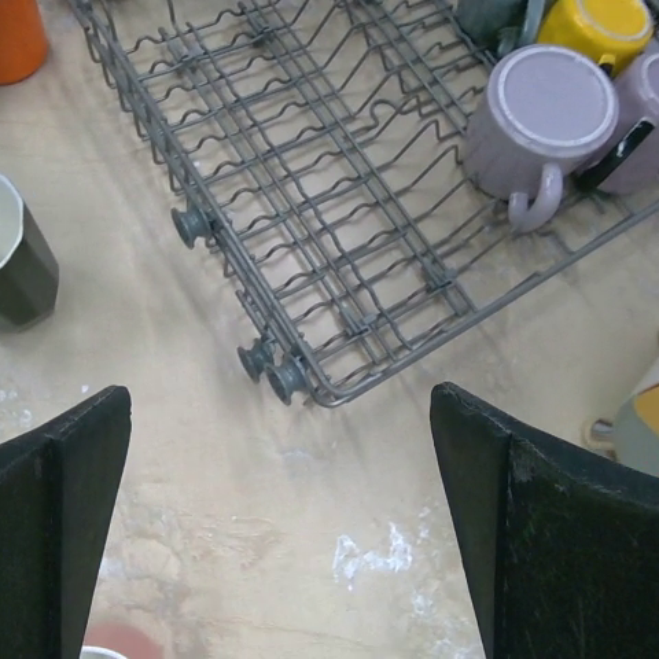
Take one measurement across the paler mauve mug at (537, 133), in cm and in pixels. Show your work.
Physical size ≈ 8.9 cm
Opposite edges: (484, 95), (579, 164)
Apparent size = √((579 - 484)² + (164 - 95)²) = 117 px
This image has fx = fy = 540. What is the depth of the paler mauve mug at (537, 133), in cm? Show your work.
Distance = focal length · physical size / apparent size = 540 · 8.9 / 117 = 41.1 cm
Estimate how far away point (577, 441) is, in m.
0.428
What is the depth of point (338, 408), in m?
0.415
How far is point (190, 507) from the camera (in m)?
0.382
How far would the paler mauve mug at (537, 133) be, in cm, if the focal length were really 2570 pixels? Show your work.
Distance = focal length · physical size / apparent size = 2570 · 8.9 / 117 = 195.5 cm
